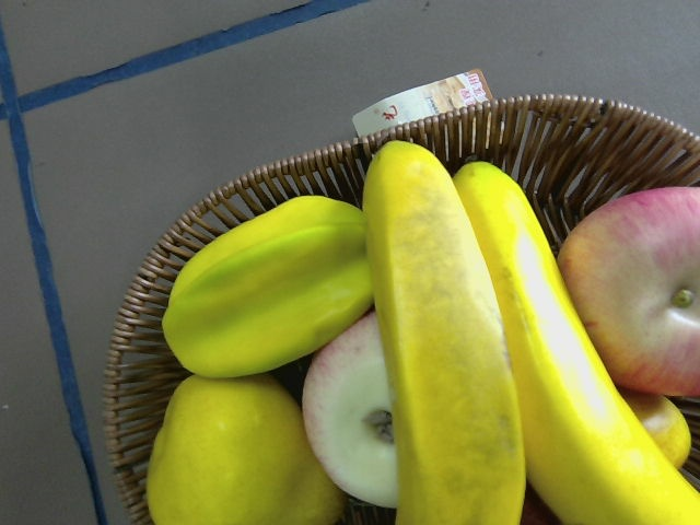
(1) What distance is point (46, 418) from the camera at, in m? Reply in plain English.
Solution: The camera is separated from point (46, 418) by 0.287 m.
(2) For point (570, 173) and point (296, 289), which is farther from the camera? Reply in plain English.
Solution: Of point (570, 173) and point (296, 289), the more remote from the camera is point (570, 173).
(3) Which is the closer of the two, point (305, 487) or point (59, 284)? Reply in plain English.
Solution: Of point (305, 487) and point (59, 284), nearest the camera position is point (305, 487).
(4) the depth at point (199, 184), in m? Reply in plain English.
Solution: Seen from the camera, point (199, 184) lies at a depth of 0.280 m.
(5) does point (678, 150) exceed 0.4 m in distance from the camera
Write 1 for yes and 0 for no.
Solution: 0
(6) Between point (678, 150) and point (59, 284), how far is it, in m? Reply in plain English.
Solution: The direct distance between point (59, 284) and point (678, 150) works out to 0.320 m.
(7) Give an estimate of the distance between point (305, 487) and point (570, 173). Answer in m. Reply in plain English.
Solution: Taking depth into account, point (305, 487) and point (570, 173) are 0.185 m apart.
